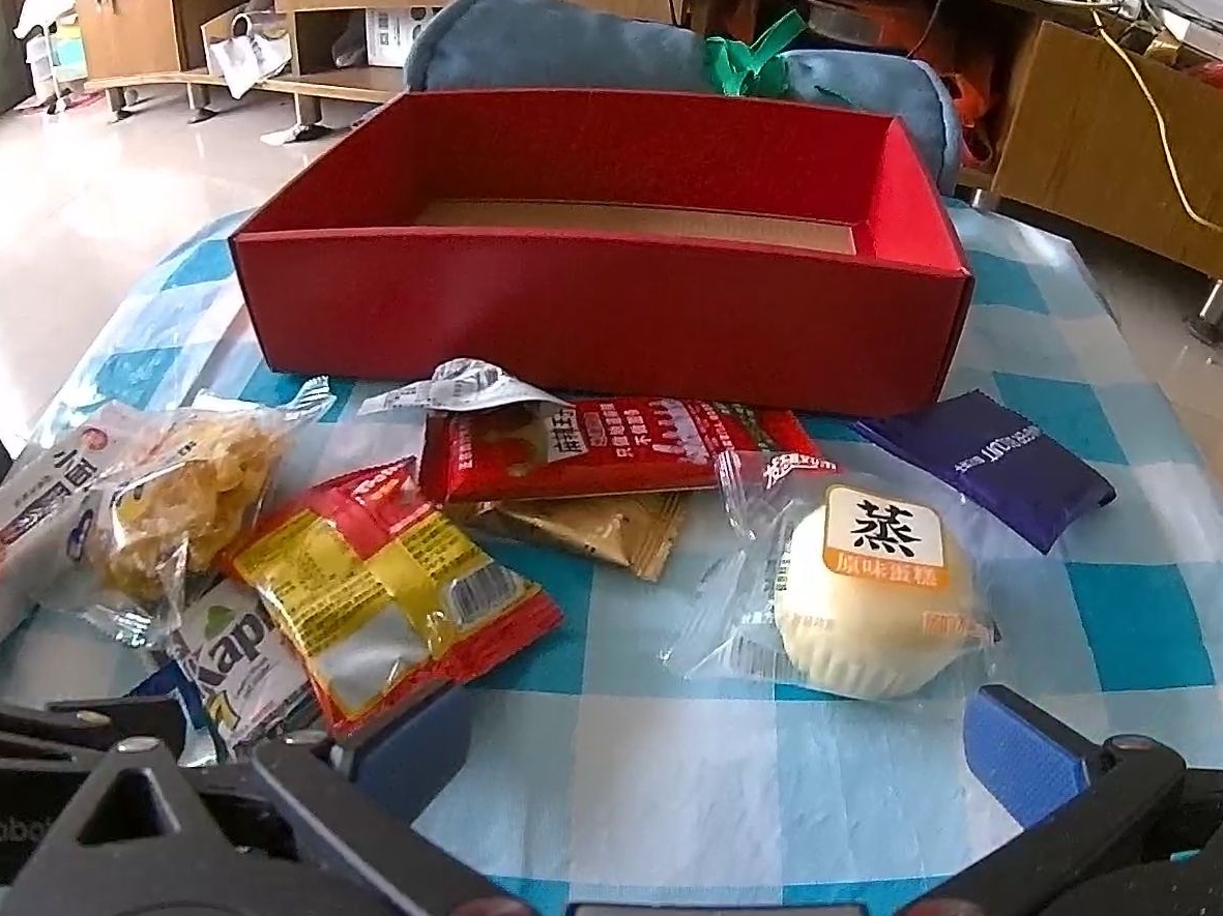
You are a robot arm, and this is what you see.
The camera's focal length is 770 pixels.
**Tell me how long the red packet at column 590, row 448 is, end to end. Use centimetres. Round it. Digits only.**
14

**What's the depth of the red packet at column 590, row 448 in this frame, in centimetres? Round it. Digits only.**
26

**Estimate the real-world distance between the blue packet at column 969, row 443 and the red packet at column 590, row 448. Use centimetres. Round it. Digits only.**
13

